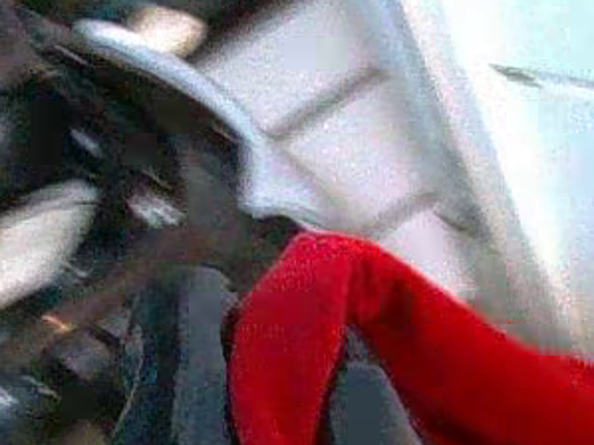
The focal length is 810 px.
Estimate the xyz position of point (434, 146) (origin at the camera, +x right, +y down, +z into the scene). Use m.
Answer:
(0.057, -0.032, 0.355)

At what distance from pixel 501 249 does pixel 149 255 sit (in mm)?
158

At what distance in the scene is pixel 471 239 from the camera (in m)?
0.38

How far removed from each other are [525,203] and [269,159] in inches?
5.36

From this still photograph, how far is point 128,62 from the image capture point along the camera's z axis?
539 mm

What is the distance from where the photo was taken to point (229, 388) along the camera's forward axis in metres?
0.07

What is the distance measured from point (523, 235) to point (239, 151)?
14.8 cm

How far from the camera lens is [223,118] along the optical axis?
454 millimetres

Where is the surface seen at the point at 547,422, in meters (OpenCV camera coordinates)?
(0.028, 0.023, 0.095)

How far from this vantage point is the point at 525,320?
1.280 feet

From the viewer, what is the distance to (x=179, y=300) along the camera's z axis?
7.9cm

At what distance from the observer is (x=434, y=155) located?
0.36 meters

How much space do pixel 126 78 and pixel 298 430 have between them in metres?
0.48

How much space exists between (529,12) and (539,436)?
0.640 feet

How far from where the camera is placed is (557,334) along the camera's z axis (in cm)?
39.0

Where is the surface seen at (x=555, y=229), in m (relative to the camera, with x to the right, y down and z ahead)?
(0.102, 0.003, 0.339)

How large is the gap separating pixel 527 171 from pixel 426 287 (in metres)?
0.25

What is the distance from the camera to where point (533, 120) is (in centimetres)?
30.0
